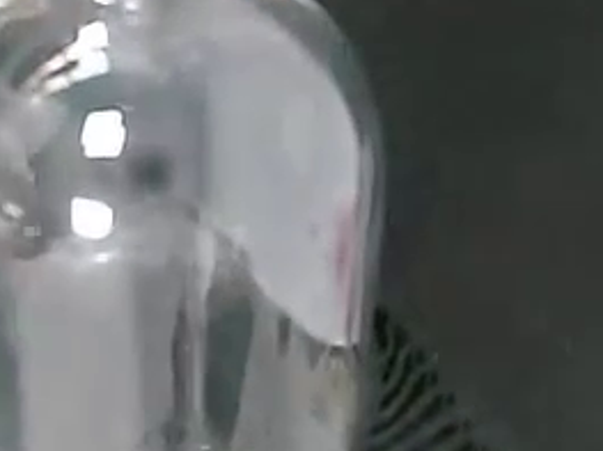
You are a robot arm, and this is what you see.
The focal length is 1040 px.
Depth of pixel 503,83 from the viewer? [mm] Around 221 mm
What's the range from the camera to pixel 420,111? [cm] Around 21.8 cm
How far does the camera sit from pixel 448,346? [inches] Around 9.1 in
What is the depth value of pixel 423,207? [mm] Around 223 mm
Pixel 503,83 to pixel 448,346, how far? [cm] Around 5.8 cm
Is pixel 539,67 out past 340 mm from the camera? No
